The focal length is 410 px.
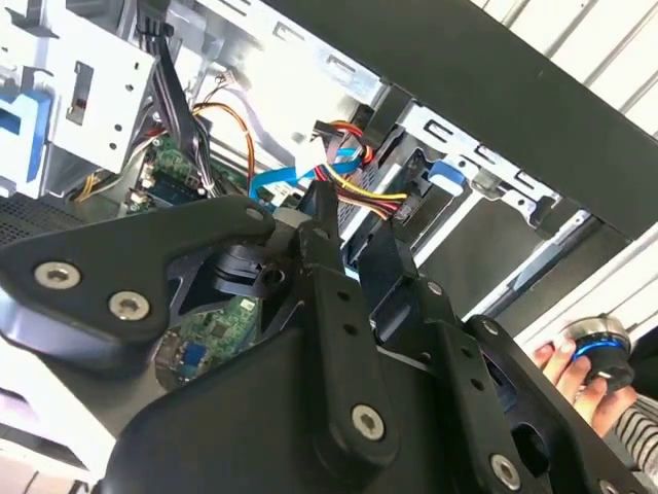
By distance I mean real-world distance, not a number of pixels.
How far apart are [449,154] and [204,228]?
0.125 meters

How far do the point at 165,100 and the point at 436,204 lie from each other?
14.8 centimetres

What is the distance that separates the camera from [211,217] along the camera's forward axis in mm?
98

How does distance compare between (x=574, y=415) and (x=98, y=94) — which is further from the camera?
(x=98, y=94)

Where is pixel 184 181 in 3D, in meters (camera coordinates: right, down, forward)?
(-0.124, -0.055, 0.356)

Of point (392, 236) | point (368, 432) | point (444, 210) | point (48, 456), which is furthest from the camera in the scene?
point (48, 456)

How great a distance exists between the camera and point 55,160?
0.203 metres

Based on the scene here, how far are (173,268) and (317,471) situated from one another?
0.047 m

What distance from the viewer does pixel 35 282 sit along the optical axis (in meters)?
0.062

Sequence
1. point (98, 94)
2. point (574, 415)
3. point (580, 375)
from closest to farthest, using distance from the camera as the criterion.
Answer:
1. point (574, 415)
2. point (98, 94)
3. point (580, 375)

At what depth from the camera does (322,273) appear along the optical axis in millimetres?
94

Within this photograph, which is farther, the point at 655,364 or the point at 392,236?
the point at 655,364

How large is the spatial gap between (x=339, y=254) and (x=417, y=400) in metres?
0.046

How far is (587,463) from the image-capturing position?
7.8 cm

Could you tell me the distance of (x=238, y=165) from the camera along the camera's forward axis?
35.5cm

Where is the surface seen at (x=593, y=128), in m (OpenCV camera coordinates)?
(0.103, -0.045, 0.156)

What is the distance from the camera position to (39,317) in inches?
2.31

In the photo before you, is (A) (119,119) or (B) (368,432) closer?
(B) (368,432)

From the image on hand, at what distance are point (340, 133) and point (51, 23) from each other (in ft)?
0.418

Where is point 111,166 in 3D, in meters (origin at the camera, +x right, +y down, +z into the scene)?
(-0.102, -0.038, 0.193)

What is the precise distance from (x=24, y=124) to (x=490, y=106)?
0.194 metres

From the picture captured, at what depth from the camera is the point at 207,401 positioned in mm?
61

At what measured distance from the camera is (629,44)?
0.295 meters
